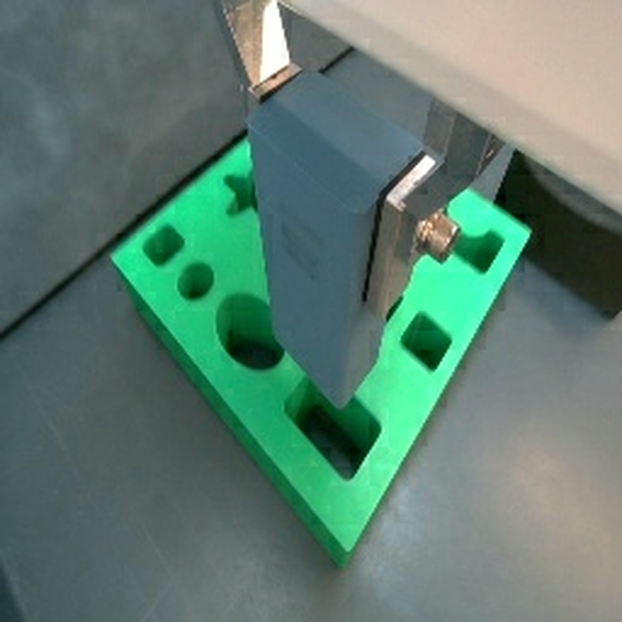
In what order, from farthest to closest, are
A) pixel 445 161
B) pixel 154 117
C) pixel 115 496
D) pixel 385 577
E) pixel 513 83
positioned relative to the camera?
pixel 154 117, pixel 115 496, pixel 385 577, pixel 445 161, pixel 513 83

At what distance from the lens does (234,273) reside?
0.905 ft

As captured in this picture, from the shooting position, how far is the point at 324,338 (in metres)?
0.161

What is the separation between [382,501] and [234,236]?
178 mm

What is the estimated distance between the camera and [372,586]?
0.761ft

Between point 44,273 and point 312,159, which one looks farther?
point 44,273

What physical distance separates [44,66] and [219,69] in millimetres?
160

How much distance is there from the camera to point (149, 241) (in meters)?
0.295

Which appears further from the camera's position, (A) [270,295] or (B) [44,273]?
(B) [44,273]

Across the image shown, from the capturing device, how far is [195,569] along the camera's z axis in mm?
237

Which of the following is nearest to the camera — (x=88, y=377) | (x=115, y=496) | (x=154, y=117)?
(x=115, y=496)

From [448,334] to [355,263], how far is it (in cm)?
15.5

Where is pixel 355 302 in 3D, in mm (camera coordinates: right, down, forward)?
(19, -3, 136)

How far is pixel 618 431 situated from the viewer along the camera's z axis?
0.895 ft

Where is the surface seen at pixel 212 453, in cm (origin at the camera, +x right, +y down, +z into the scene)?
(-6.5, 7.4, 27.0)

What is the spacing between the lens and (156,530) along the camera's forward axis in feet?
0.811

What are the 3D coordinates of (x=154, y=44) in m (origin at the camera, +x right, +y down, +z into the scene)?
(-0.143, -0.193, 0.360)

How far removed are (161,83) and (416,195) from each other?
34.3cm

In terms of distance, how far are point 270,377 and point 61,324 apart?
7.91 inches

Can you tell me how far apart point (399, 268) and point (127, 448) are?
23.2 cm

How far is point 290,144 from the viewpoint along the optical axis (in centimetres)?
12.2

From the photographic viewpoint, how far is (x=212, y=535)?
246mm

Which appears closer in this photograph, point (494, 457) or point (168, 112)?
point (494, 457)
